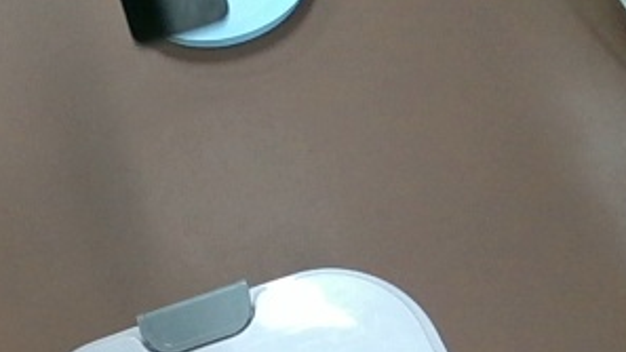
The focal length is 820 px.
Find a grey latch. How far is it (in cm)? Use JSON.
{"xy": [197, 323], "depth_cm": 45.4}
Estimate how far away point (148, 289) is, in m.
0.649
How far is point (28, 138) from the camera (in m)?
0.746
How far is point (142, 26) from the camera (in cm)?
23.5
